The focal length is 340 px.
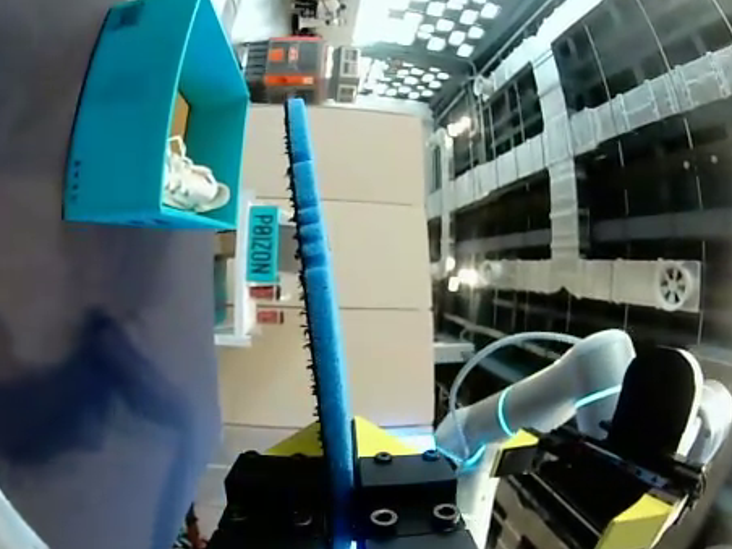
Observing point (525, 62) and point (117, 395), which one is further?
point (525, 62)

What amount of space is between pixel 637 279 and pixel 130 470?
4827mm

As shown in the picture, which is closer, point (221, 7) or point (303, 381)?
point (303, 381)

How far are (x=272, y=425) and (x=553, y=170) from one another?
5.147 meters

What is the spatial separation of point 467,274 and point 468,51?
197.13 inches

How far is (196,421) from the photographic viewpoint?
2.419ft

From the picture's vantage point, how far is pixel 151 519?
15.91 inches

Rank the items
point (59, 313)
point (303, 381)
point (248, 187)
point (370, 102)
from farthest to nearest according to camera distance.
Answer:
1. point (370, 102)
2. point (248, 187)
3. point (303, 381)
4. point (59, 313)

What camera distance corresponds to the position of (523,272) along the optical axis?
18.031 ft

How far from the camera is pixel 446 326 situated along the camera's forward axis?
7485mm

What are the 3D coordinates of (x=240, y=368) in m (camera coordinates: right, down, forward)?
(-0.818, 0.614, 2.078)

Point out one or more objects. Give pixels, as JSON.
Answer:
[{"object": "insole", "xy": [318, 361]}]

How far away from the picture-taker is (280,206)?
2.387 metres

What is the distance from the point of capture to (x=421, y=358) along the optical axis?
229.1 cm

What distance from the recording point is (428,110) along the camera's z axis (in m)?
7.587

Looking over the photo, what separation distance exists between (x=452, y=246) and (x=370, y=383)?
5885mm

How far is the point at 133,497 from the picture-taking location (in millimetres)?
366

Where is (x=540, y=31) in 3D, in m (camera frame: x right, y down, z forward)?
(3.139, -4.293, 4.326)
